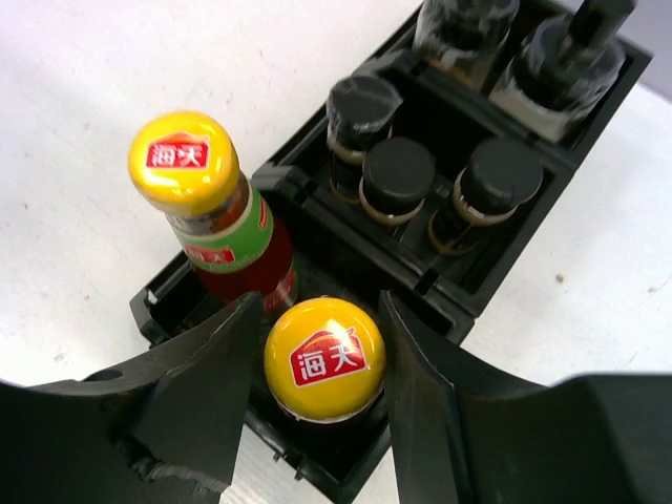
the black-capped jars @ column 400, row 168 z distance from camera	22.2cm
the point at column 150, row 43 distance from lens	37.5cm
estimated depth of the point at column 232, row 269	17.9cm
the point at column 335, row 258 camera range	27.7cm
